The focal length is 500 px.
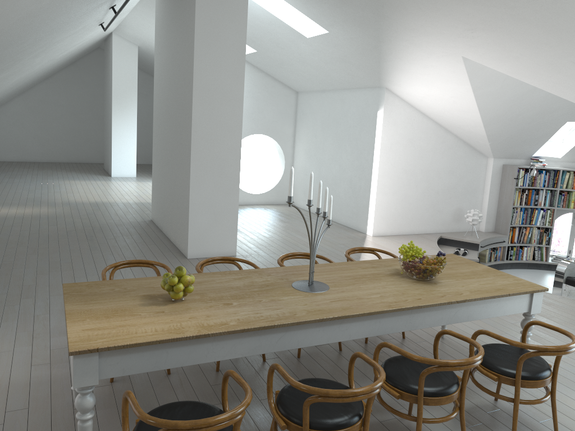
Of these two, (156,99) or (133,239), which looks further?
(156,99)

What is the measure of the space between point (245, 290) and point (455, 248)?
6691 mm

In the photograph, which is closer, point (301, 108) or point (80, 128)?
point (301, 108)

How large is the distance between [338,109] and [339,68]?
1.35 meters

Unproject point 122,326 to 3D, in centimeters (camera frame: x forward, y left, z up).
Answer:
(264, 87, -67)

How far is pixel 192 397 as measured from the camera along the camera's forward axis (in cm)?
345

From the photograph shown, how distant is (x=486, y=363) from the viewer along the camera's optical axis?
319 centimetres

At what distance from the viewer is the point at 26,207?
956 centimetres

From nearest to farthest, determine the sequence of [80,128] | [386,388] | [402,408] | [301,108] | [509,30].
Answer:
1. [386,388]
2. [402,408]
3. [509,30]
4. [301,108]
5. [80,128]

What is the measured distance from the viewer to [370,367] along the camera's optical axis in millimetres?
4042

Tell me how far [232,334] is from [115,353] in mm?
610

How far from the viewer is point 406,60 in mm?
7035

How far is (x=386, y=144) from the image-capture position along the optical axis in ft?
28.6

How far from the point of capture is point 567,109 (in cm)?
823

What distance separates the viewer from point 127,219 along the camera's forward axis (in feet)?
29.8

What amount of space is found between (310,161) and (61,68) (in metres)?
10.7

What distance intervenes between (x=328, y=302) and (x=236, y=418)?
1.23 meters

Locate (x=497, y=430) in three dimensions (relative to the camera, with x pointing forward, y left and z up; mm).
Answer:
(3291, -1387, -1519)

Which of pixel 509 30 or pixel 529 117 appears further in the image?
pixel 529 117

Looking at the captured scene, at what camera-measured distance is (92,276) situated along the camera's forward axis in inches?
229

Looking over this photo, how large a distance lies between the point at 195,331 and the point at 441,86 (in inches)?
236

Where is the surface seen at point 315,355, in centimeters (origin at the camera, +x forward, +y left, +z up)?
(419, -24, -131)

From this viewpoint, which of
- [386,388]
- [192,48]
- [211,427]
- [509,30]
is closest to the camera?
[211,427]
